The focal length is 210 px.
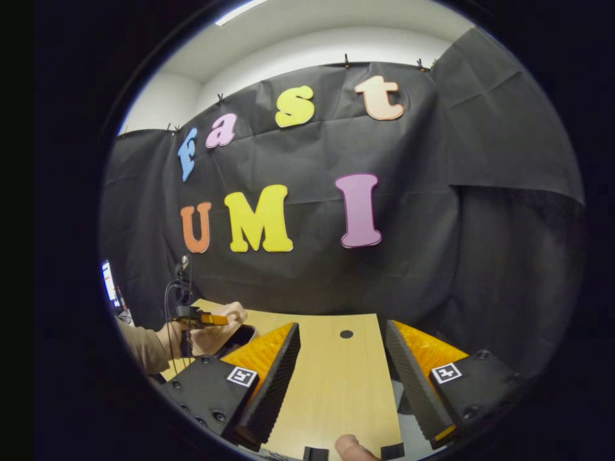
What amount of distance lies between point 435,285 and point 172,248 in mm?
1511

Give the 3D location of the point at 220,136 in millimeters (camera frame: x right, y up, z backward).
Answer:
(-462, 553, -915)

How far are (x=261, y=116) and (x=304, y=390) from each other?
1.233 metres

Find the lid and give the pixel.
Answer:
[223,333]

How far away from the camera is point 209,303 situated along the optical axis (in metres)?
1.096

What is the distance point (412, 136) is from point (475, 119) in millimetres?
278

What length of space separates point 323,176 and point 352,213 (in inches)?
7.85

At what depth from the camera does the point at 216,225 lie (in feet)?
3.247

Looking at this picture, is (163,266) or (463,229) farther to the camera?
(163,266)

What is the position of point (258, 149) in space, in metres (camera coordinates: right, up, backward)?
(-0.230, 0.413, -0.867)

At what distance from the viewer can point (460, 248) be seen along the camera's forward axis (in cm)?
74.3

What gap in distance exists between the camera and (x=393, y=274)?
31.13 inches

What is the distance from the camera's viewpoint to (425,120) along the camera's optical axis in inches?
26.44

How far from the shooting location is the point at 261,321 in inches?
36.43

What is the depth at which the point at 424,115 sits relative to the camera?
665 millimetres

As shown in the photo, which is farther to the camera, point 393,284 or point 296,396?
point 393,284

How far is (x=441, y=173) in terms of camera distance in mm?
699

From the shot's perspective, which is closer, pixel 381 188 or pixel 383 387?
pixel 383 387
